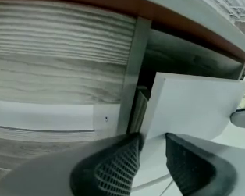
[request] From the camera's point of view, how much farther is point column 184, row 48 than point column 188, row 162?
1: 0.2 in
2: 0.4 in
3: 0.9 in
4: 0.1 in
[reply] 3
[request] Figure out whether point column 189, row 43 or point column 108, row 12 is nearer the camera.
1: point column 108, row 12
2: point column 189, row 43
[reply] 1
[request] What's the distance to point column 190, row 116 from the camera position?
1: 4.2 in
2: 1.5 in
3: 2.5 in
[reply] 1
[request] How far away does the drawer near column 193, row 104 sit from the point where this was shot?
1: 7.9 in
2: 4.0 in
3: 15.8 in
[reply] 2
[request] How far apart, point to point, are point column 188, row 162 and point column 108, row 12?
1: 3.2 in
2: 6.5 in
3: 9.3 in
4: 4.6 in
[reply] 4
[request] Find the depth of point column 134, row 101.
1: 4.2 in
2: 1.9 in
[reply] 1
